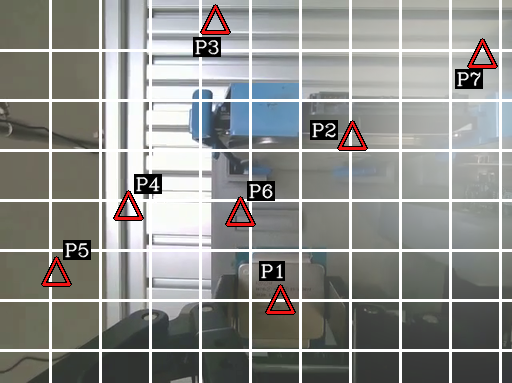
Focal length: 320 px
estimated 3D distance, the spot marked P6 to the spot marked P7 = 243 mm.
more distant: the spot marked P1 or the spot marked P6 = The spot marked P6.
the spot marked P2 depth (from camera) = 119 mm.
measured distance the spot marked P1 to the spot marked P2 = 76 mm.
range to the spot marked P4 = 279 mm.
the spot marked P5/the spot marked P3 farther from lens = The spot marked P5.
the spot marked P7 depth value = 262 mm.
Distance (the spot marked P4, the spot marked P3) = 179 mm.
